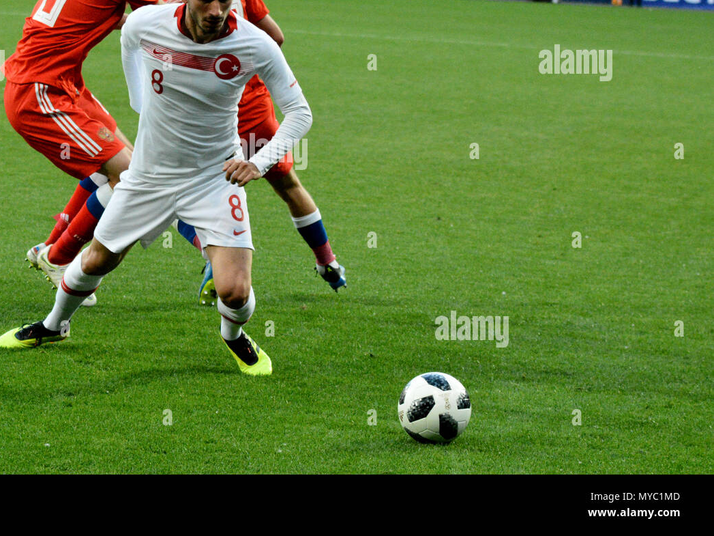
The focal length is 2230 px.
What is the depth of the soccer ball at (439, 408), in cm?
894.5
